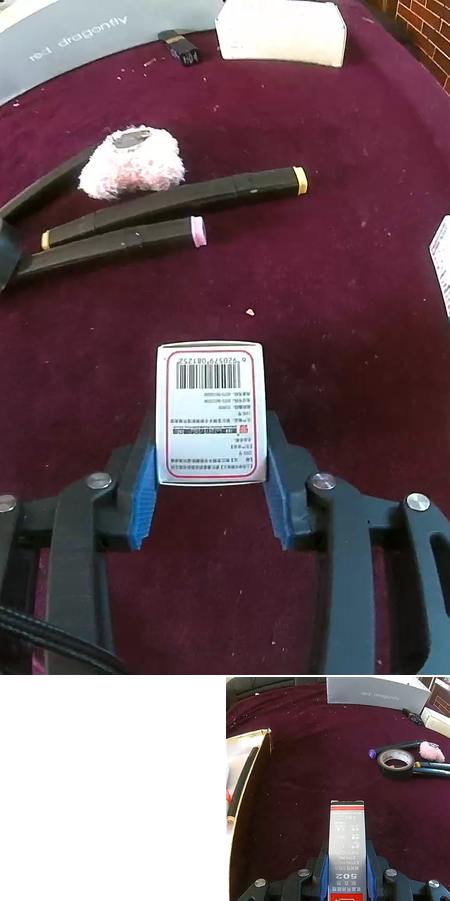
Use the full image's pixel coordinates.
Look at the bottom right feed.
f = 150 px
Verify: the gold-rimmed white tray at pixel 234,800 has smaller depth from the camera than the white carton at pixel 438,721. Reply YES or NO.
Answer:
YES
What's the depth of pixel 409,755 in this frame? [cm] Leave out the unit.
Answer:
20.5
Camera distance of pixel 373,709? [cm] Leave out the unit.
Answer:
34.2
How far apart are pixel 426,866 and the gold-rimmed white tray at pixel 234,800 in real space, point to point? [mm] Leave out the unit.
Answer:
271
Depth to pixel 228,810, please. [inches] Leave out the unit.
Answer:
6.0
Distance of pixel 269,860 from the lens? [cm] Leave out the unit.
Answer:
13.6
